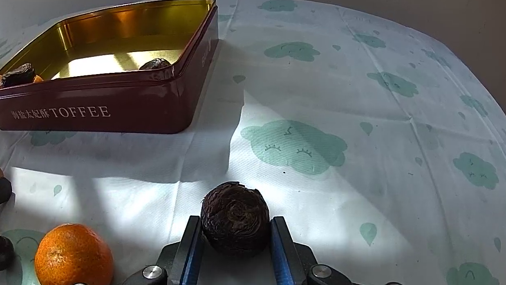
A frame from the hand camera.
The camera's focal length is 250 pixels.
Looking at this photo, what's the depth of the dark wrinkled fruit?
A: 59 millimeters
B: 109 millimeters
C: 203 millimeters
-> B: 109 millimeters
From this photo, how wide is the dark wrinkled fruit?
A: 161 millimeters
B: 93 millimeters
C: 31 millimeters
D: 54 millimeters
-> C: 31 millimeters
